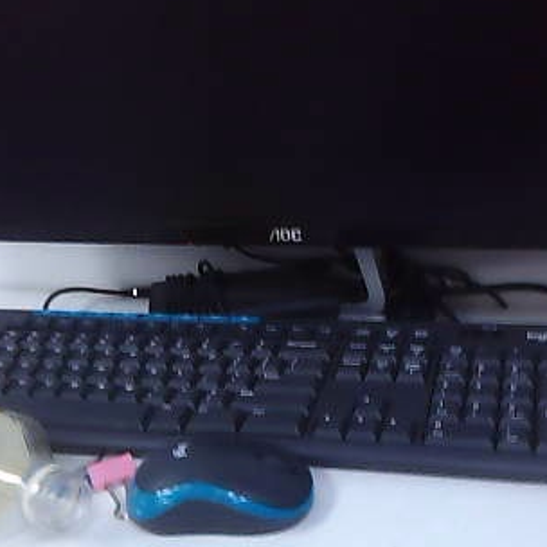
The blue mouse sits 0.404 m from the camera.
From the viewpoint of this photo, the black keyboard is 0.467 m away.
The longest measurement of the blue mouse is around 0.094 m.
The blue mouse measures 0.048 m across.
